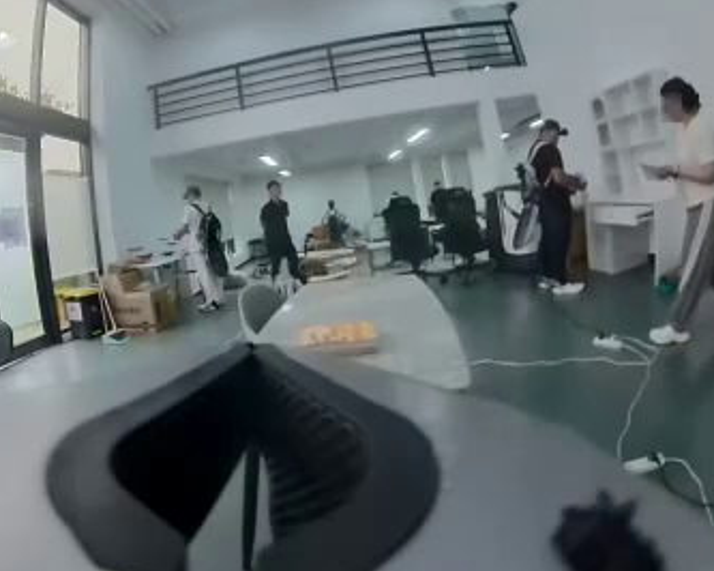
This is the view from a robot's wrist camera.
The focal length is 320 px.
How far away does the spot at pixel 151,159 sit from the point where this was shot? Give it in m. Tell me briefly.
The camera sees the spot at pixel 151,159 at a depth of 4.00 m.
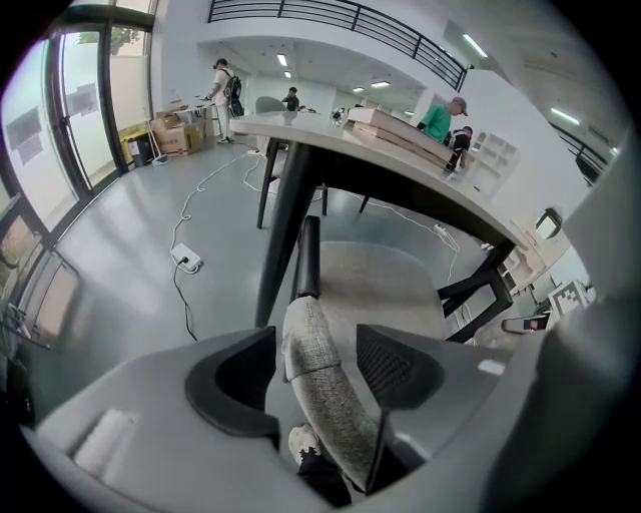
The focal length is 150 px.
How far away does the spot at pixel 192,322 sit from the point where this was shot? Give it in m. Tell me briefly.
The camera sees the spot at pixel 192,322 at a depth of 0.55 m.
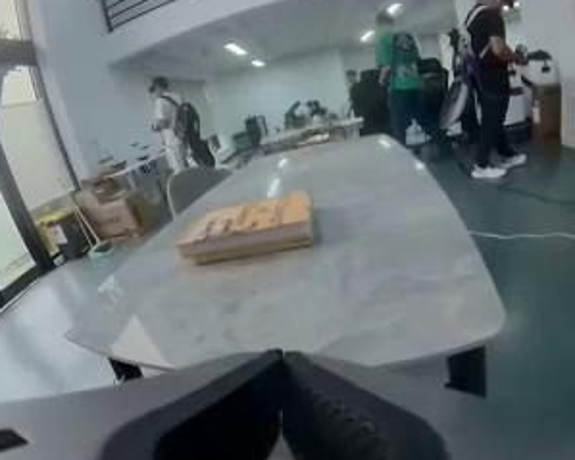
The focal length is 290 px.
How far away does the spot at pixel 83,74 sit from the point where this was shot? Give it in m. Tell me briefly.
The camera sees the spot at pixel 83,74 at a depth of 3.10 m.
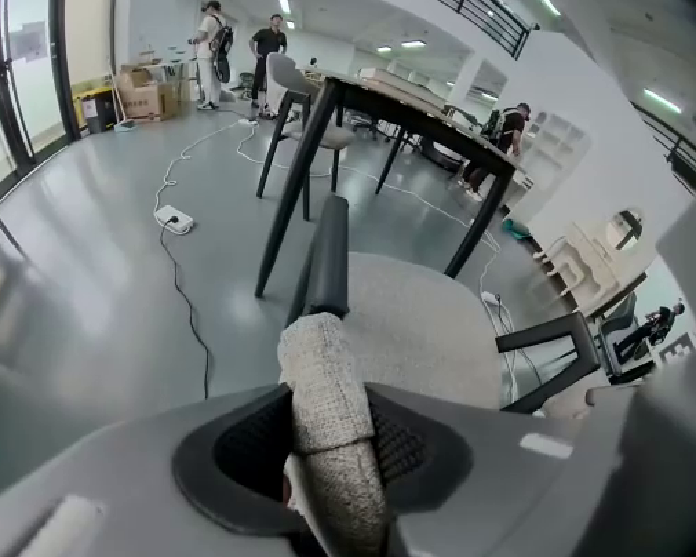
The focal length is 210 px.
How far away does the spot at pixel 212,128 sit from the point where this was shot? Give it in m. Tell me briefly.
The camera sees the spot at pixel 212,128 at a depth of 1.65 m.
